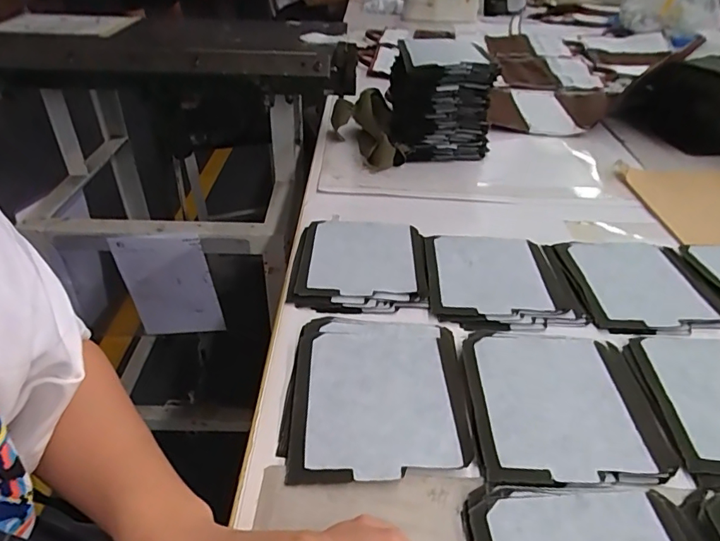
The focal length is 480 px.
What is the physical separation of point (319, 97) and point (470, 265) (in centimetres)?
38.9

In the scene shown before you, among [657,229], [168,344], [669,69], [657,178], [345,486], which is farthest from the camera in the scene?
[168,344]

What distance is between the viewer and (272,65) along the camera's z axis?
67.8 cm

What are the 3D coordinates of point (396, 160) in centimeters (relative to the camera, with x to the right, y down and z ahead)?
(5.2, -15.8, 69.6)

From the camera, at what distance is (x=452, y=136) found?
0.705m

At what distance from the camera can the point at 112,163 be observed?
3.384 feet

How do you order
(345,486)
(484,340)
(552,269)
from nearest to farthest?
1. (345,486)
2. (484,340)
3. (552,269)

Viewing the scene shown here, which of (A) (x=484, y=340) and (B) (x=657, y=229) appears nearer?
(A) (x=484, y=340)

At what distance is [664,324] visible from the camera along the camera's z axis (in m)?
0.449

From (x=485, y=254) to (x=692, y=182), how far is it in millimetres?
428

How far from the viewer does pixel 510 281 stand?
18.97 inches

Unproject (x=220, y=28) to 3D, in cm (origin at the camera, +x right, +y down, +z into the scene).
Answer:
(-24.0, -41.6, 83.0)

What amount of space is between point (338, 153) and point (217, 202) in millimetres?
1044

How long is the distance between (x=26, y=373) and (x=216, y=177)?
1.424m

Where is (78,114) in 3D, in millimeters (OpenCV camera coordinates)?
(-558, -309, 955)

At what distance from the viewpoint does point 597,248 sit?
1.814 ft

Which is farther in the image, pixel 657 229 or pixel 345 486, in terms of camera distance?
pixel 657 229

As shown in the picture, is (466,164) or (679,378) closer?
(679,378)

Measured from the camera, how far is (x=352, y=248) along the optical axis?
52.1 centimetres

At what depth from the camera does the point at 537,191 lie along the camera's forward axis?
0.655 meters

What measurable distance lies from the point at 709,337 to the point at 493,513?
28.7cm

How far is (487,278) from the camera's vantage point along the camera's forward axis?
49.0 centimetres

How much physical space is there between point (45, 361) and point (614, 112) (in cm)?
101.7
